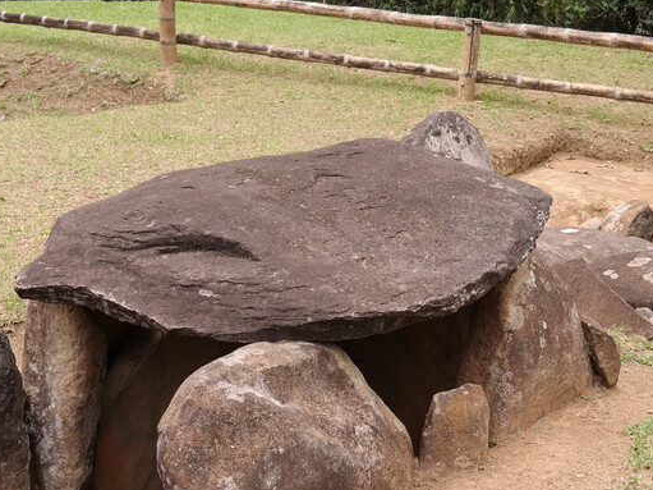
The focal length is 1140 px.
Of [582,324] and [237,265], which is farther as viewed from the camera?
[582,324]

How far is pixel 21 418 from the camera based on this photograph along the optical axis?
416cm

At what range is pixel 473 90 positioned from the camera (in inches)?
417

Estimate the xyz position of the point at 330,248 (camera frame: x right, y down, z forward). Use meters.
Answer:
(0.01, 0.02, 4.35)

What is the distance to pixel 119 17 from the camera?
13606 millimetres

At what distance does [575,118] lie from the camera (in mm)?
10251

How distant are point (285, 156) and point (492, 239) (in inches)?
49.9

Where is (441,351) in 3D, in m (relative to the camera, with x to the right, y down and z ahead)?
(0.48, 0.45, 4.80)

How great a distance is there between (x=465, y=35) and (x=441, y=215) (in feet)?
20.2

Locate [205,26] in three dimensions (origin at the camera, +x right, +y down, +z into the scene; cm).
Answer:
(-138, -247, 1314)

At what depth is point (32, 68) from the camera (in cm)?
1152

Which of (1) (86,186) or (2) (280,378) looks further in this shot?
(1) (86,186)

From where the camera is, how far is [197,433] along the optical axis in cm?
370

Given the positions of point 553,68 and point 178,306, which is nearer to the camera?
point 178,306

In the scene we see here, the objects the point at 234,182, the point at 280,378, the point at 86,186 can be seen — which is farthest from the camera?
the point at 86,186

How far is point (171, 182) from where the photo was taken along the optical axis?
16.0 ft

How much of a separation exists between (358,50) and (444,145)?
18.8 ft

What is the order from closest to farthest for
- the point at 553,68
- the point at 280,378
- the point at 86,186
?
the point at 280,378, the point at 86,186, the point at 553,68

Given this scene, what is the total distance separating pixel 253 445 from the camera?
3696 mm

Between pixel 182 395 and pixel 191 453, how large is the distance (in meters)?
0.21

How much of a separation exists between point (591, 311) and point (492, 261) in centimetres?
179

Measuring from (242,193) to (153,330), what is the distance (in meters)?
0.71

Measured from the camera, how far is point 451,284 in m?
4.11
